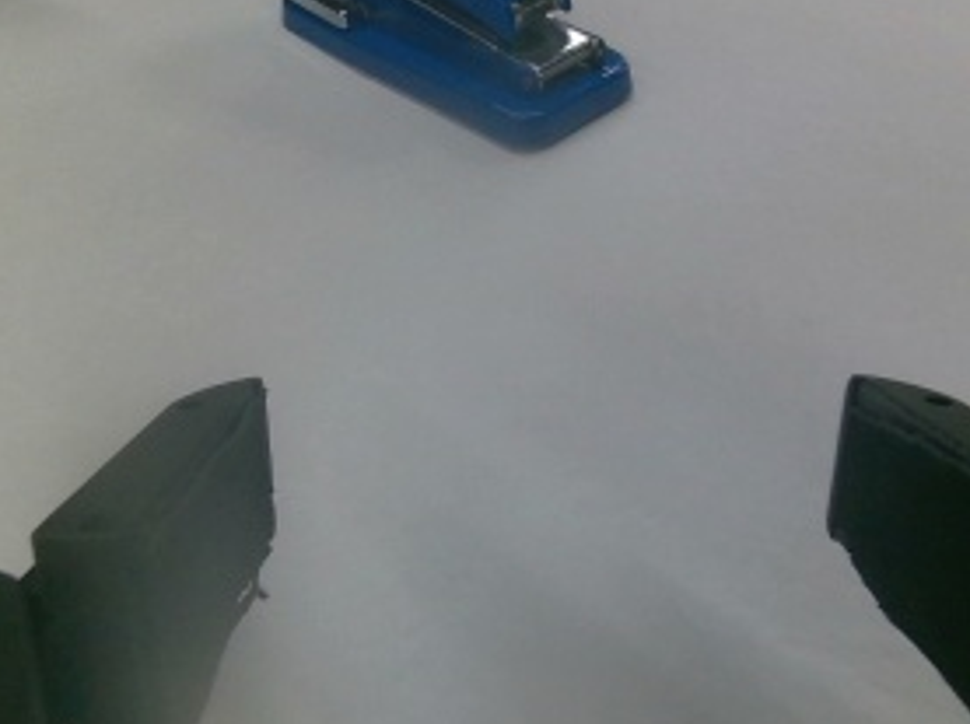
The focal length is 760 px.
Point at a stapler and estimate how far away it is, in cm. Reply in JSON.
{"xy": [460, 33], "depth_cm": 22.7}
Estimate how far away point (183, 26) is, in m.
0.283
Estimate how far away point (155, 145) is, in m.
0.234
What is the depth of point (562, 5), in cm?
21.9
